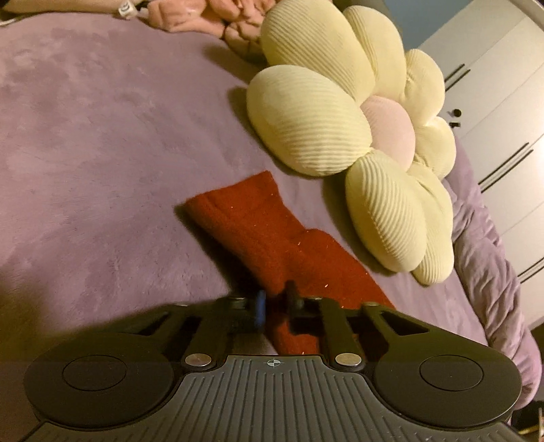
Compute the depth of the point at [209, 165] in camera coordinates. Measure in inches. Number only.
7.2
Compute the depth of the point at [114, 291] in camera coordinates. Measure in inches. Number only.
3.8
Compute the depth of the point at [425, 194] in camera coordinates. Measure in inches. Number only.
15.3
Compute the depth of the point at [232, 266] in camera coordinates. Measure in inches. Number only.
5.6
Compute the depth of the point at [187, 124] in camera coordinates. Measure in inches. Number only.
7.7
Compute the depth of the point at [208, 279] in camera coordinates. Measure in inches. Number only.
5.1
